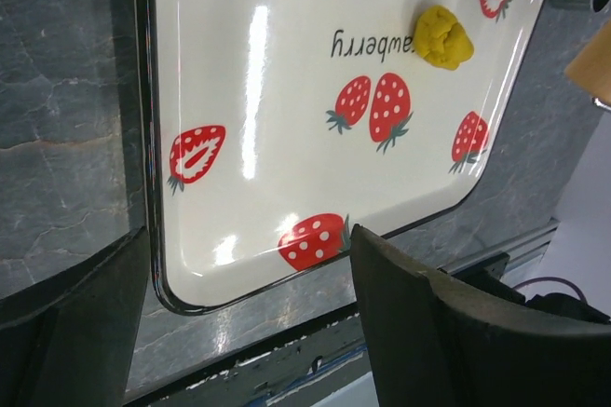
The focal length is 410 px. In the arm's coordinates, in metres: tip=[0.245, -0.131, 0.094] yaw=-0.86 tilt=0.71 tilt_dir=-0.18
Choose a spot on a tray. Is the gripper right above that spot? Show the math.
Tray: pixel (317, 136)
Going straight down, the gripper lands at: (166, 163)
Offset right in the picture ~ 0.108 m
Offset up in the picture ~ -0.008 m, after correcting for the viewing angle (in raw pixels, the point is above the landing spot)
Picture right, in the arm's axes = (cos(yaw), sin(yaw)) = (cos(-0.86), sin(-0.86)) = (0.652, -0.758)
Picture up, in the arm's axes = (-sin(yaw), cos(yaw)) = (0.758, 0.652)
Move = offset right * picture right + offset up * picture up = 0.108 * (0.652, -0.758) + (-0.008) * (0.758, 0.652) = (0.064, -0.087) m
Goal = tip + move = (0.245, -0.131) + (0.064, -0.087) = (0.309, -0.218) m
Length of the move = sqrt(0.064**2 + (-0.087)**2) = 0.108 m
Lined up (within 0.02 m)? 0.108 >= 0.02, so no
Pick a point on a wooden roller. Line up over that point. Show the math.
Wooden roller: pixel (607, 67)
Going straight down, the gripper lands at: (166, 163)
Offset right in the picture ~ 0.202 m
Offset up in the picture ~ 0.046 m
Picture right, in the arm's axes = (cos(yaw), sin(yaw)) = (cos(-0.86), sin(-0.86)) = (0.652, -0.758)
Picture up, in the arm's axes = (-sin(yaw), cos(yaw)) = (0.758, 0.652)
Move = offset right * picture right + offset up * picture up = 0.202 * (0.652, -0.758) + 0.046 * (0.758, 0.652) = (0.167, -0.123) m
Goal = tip + move = (0.245, -0.131) + (0.167, -0.123) = (0.412, -0.254) m
Length of the move = sqrt(0.167**2 + (-0.123)**2) = 0.207 m
Lined up before moving (within 0.02 m)? 0.207 >= 0.02, so no
